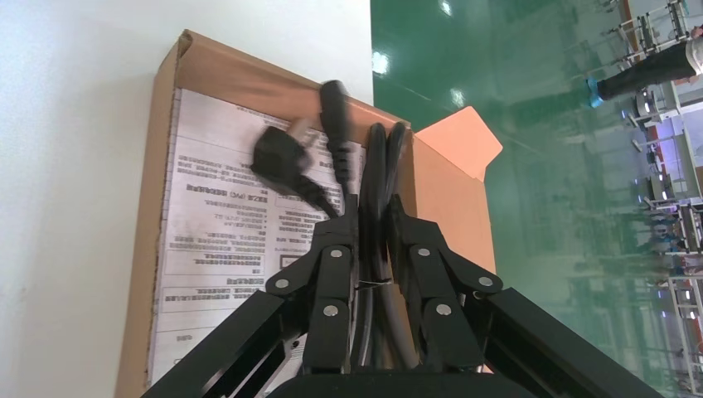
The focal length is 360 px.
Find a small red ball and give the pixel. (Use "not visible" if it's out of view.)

not visible

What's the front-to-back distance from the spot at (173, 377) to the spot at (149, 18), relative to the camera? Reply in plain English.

Around 0.151 m deeper.

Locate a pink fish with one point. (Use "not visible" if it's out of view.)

not visible

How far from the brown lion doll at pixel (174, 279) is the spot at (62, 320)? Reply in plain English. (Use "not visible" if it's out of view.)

not visible

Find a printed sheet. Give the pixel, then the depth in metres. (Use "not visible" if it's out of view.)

(215, 216), 0.223 m

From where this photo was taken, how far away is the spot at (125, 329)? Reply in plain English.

I'd estimate 0.182 m.

